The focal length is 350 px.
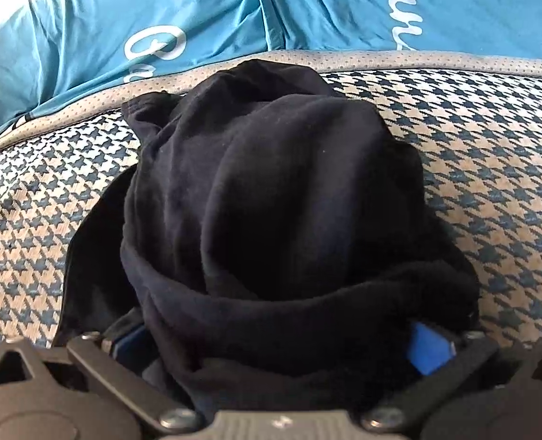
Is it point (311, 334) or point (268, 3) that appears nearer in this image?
point (311, 334)

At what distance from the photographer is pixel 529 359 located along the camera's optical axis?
66mm

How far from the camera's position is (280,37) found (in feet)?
1.108

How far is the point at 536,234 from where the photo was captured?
0.190m

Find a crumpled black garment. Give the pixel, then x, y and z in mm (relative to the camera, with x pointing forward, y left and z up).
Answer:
[274,212], at (122, -1, 3)

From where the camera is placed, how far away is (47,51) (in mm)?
329

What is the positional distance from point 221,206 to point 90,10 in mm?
361

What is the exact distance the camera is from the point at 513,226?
0.196m

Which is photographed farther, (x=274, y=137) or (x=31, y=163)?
(x=31, y=163)

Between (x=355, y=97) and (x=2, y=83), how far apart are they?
1.469ft

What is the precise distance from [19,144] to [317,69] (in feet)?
1.205

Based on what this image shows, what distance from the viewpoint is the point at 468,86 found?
298 millimetres

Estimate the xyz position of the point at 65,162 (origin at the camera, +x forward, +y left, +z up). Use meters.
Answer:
(0.302, 0.202, 0.058)

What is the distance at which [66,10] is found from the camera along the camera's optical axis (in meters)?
0.305

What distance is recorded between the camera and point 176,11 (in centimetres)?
32.1

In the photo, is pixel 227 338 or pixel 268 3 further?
pixel 268 3

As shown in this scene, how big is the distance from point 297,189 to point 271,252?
24mm

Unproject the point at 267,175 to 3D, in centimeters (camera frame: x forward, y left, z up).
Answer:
(12.3, 0.1, 1.5)
